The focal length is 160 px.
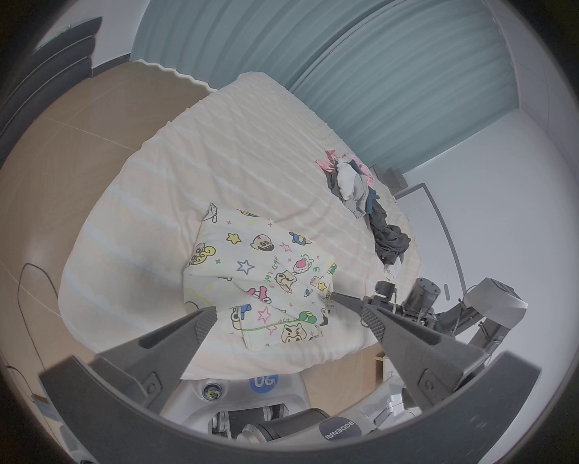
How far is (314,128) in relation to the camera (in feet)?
2.833

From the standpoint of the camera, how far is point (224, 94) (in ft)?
1.475

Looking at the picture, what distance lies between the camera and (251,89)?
0.585 m

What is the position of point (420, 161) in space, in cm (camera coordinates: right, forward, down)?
(173.5, 158.1, -93.7)

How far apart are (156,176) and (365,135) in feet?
6.083

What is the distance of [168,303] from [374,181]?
1675 mm

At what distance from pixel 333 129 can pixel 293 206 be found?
4.759 ft

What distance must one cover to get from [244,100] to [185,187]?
1.701 ft

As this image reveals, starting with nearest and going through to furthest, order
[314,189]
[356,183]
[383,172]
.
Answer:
[314,189] < [356,183] < [383,172]

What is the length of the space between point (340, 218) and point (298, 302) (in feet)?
1.345

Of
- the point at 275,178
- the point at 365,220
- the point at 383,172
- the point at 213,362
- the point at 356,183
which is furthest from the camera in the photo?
the point at 383,172

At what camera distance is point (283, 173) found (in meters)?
0.467

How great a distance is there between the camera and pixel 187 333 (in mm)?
63

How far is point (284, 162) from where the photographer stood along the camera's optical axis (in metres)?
0.493

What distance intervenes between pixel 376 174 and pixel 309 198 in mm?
1784

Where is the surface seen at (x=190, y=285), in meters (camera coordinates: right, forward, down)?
(-0.138, 0.190, 0.073)

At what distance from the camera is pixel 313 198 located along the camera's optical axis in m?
0.519

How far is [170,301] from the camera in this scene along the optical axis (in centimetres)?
17.6

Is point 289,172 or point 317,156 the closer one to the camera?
point 289,172

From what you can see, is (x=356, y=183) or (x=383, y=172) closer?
(x=356, y=183)

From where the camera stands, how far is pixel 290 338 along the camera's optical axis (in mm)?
254

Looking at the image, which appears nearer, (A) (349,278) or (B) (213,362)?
(B) (213,362)

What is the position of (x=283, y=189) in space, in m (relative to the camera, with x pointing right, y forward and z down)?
(-0.016, 0.437, -0.122)
